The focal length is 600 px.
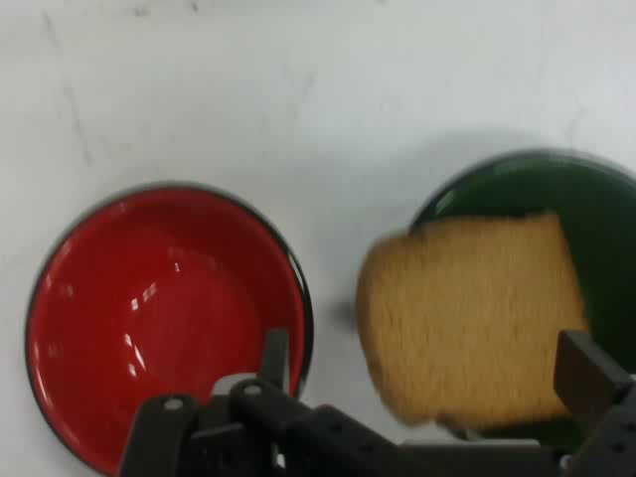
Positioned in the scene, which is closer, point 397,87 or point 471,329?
point 471,329

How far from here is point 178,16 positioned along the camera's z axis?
390mm

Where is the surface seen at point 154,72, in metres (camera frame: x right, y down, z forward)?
(-0.105, -0.106, 0.386)

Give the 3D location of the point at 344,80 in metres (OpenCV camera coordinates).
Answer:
(0.016, -0.097, 0.372)

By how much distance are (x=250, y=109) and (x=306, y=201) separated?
69 mm

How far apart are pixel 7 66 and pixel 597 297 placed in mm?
391

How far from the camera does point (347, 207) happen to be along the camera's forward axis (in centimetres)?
36.1

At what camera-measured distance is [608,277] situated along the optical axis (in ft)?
1.08

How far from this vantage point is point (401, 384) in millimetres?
284

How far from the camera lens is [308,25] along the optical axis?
37.9 cm

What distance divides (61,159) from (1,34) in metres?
0.10

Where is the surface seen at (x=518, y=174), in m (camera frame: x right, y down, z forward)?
(0.102, -0.033, 0.310)

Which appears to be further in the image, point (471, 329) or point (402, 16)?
point (402, 16)

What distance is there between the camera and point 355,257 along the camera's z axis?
35.8 centimetres

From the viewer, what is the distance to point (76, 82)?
391 mm

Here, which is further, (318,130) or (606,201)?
(318,130)

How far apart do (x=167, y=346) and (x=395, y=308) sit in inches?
5.83

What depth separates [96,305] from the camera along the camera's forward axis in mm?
347

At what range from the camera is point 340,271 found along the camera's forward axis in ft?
1.17

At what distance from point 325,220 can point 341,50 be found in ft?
0.35

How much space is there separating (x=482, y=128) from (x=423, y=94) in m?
0.04
